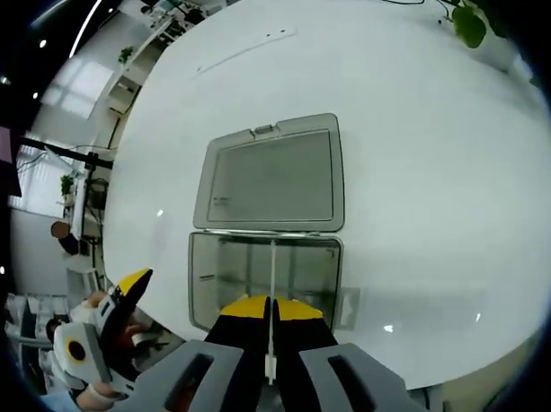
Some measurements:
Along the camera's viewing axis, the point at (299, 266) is 0.187 meters out.
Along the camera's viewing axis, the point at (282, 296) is 0.189 meters out.
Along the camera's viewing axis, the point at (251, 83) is 0.268 meters out.
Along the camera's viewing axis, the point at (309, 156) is 0.179 meters out.
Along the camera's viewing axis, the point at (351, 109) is 0.191 meters out.
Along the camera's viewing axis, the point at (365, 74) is 0.189 meters out.
